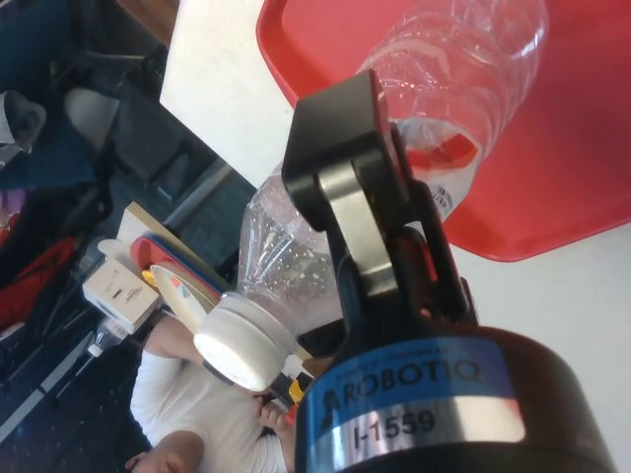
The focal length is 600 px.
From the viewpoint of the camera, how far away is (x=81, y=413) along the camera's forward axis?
157.37 inches

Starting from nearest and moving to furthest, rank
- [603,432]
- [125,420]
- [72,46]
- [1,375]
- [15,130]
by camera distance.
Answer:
[603,432], [15,130], [125,420], [72,46], [1,375]

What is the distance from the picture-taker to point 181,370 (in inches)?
72.89

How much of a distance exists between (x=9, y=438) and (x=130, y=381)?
792 millimetres

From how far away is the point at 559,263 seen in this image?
446 mm

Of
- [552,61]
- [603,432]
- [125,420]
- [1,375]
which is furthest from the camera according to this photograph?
[1,375]

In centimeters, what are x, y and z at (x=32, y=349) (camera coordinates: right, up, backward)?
(-186.0, -66.5, -394.3)

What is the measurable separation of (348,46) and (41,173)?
1.719 metres

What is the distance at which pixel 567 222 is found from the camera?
0.403 metres

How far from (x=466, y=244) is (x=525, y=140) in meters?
0.113

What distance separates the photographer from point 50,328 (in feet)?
13.132

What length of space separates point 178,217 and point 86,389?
2.903 metres

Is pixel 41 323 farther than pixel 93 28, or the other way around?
pixel 41 323

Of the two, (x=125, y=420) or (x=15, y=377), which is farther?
(x=15, y=377)

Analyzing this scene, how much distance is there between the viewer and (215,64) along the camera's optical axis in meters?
0.526

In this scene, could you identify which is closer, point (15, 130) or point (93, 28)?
point (15, 130)

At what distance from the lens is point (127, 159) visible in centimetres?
170.1

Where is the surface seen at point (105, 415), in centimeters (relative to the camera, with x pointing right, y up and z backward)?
(-141.2, -112.3, -403.6)

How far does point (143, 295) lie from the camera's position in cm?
140.2

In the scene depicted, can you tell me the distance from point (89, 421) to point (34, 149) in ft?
8.740

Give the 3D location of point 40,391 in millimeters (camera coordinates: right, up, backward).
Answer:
(-1796, -938, -3929)

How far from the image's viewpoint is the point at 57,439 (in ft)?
12.912

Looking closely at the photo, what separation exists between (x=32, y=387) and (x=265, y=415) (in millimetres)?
2900
